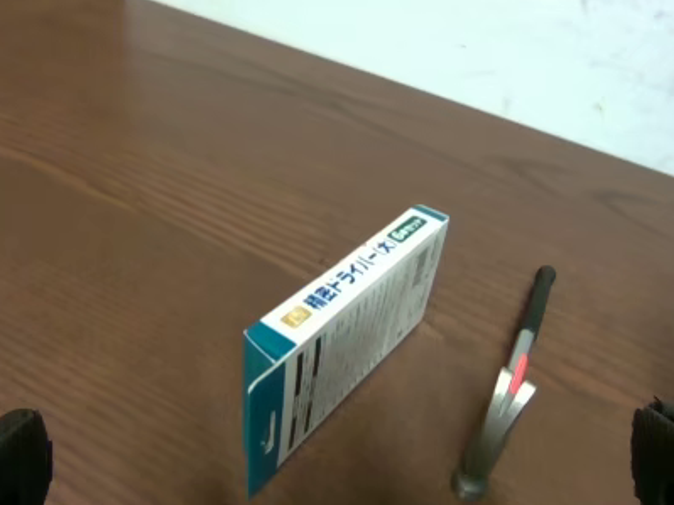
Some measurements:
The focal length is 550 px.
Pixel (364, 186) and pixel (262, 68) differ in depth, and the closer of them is pixel (364, 186).
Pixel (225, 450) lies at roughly 10 inches from the camera.
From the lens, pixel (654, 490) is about 3 inches away.
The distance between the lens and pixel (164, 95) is 20 inches.
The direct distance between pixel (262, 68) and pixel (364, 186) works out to 9 inches.
